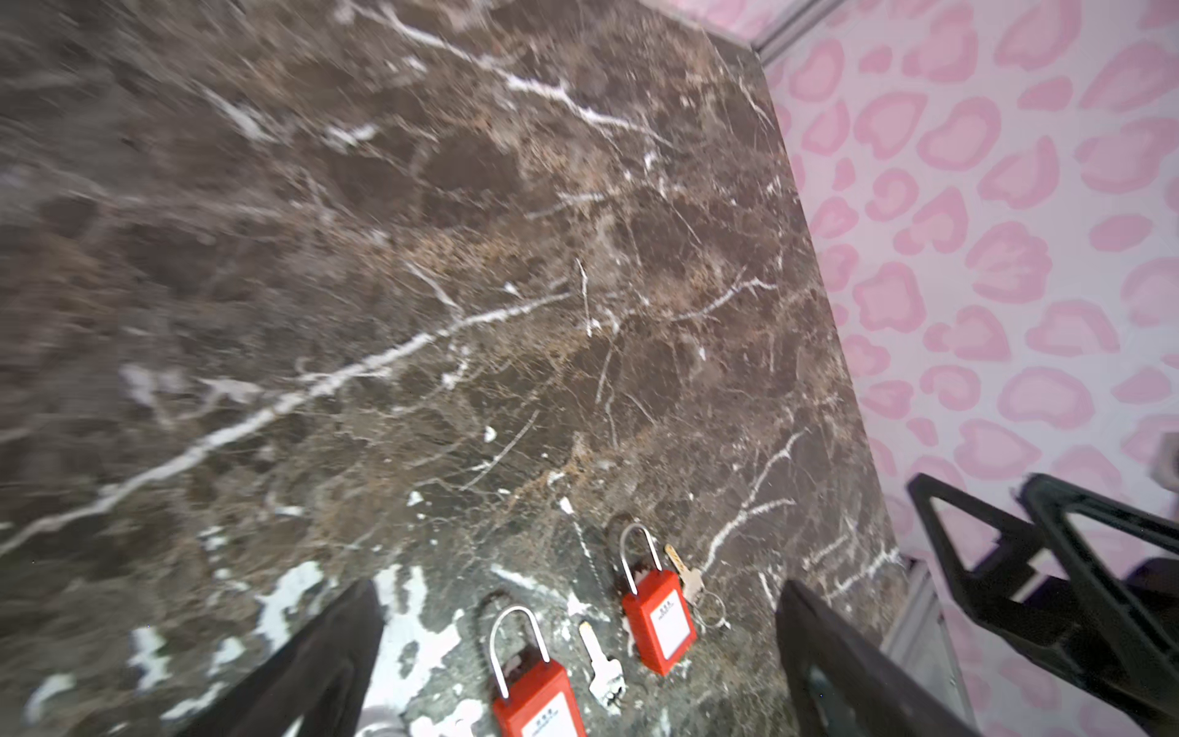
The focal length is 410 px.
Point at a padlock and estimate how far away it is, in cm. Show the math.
Location: (661, 625)
Edges: (622, 607), (681, 589)
Apparent size = √((681 - 622)² + (607 - 589)²) = 62 px
True size ≈ 4.3 cm
Distance = focal length × true size / apparent size = 410 × 4.3 / 62 = 28.4 cm
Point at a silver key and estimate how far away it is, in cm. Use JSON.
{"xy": [608, 686], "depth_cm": 26.3}
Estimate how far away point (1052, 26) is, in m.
0.42
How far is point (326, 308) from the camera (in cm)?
21.0
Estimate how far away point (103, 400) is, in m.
0.16
